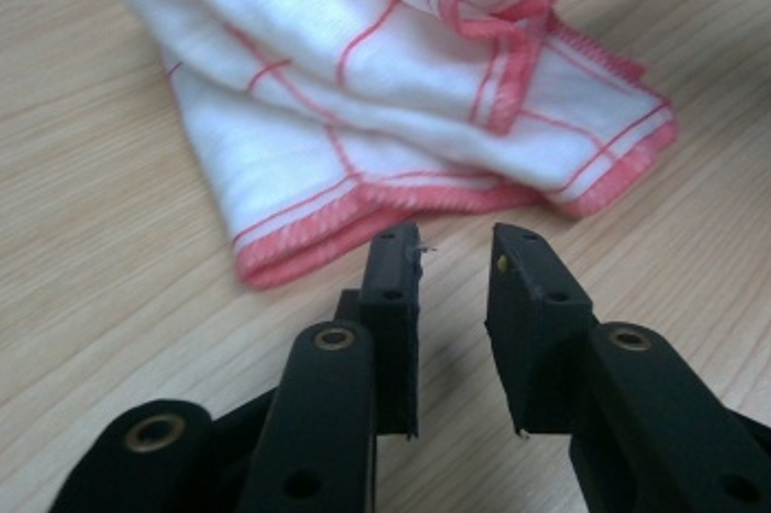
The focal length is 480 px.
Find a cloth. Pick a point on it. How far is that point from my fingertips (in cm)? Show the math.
Where the fingertips would meet: at (450, 280), depth ≈ 11.4 cm
Cloth: at (384, 102), depth ≈ 13.3 cm
Forward = object depth − fingertip depth = 13.3 − 11.4 = 1.9 cm
Right of the fingertips ≈ -1.7 cm
Down from the fingertips ≈ -4.8 cm
Straight-line distance = √(forward² + right² + down²) = √(1.9² + (-1.7)² + (-4.8)²) = 5.4 cm
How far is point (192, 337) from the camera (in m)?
0.125
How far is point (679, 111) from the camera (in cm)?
16.6
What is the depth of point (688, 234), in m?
0.140
